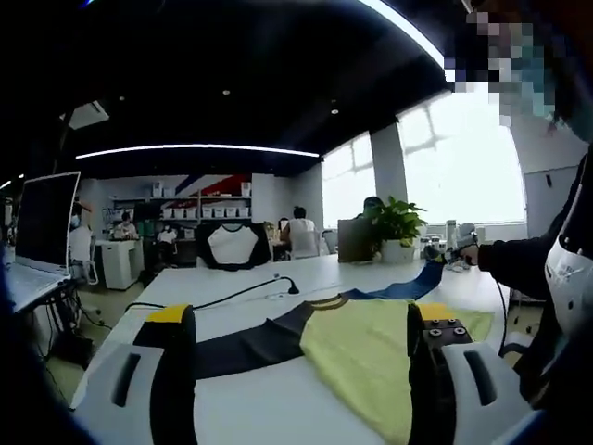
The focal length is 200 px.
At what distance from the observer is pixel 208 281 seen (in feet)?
2.389

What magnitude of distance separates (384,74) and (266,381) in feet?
9.250

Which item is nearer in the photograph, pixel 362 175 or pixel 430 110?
pixel 430 110

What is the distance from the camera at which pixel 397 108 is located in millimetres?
2445

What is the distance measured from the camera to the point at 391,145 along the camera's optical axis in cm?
272.6

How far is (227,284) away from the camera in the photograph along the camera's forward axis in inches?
27.90

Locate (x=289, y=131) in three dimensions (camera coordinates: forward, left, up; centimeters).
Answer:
(352.4, 26.2, 173.8)

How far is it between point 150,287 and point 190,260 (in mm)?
4331

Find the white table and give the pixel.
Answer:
[241, 408]

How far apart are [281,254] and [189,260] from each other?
265.0 centimetres

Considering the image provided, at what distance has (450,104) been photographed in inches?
66.22

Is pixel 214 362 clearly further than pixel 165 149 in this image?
No

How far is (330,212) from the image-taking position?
4419 mm

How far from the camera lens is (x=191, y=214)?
14.598 feet

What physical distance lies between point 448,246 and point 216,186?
17.630 feet

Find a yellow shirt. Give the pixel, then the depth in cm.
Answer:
[371, 357], 24.7 cm

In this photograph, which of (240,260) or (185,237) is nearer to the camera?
(240,260)

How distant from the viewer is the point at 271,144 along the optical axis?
405.7 cm

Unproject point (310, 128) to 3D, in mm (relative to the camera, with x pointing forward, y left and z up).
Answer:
(3418, -150, 1745)
